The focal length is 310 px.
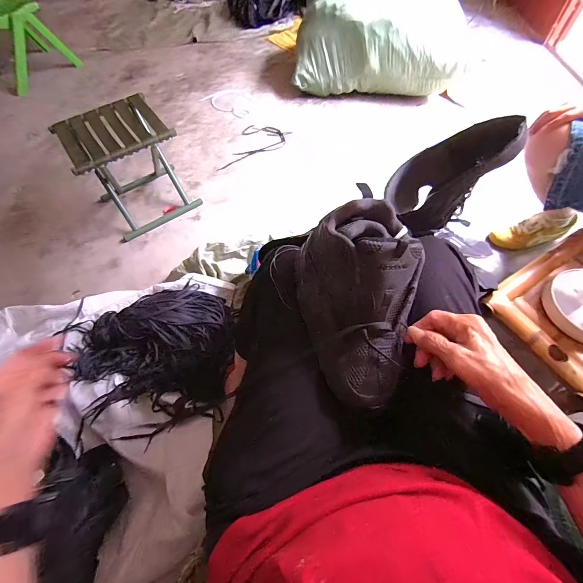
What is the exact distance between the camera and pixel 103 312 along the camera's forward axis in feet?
3.085

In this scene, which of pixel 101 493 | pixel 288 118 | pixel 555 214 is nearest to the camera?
pixel 101 493

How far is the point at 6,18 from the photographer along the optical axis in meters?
1.582

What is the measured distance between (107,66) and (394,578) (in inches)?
96.54

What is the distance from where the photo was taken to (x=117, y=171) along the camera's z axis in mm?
1309

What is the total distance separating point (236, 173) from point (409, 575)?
1.309m

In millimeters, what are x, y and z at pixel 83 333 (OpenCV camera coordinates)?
(-605, 122, 907)

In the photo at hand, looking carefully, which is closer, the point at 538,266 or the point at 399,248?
the point at 399,248

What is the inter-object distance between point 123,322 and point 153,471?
0.380m

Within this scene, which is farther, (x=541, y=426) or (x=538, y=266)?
(x=538, y=266)

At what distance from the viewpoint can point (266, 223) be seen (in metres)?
1.089

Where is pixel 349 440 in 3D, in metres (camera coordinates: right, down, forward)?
(0.071, 0.181, 0.381)

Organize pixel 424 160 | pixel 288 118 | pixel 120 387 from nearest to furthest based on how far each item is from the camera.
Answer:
pixel 424 160, pixel 120 387, pixel 288 118

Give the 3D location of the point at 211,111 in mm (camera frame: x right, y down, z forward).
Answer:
(-384, -866, 1506)

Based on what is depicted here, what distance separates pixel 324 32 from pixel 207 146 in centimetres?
67.6

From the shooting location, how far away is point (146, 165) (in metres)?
1.372

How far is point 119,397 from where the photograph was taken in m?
0.773

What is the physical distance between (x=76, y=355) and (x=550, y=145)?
1.290 meters

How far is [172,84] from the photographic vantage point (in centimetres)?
164.7

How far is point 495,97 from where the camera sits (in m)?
1.598

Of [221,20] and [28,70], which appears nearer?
[28,70]

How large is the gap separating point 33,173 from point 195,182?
809 millimetres

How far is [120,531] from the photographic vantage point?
661mm
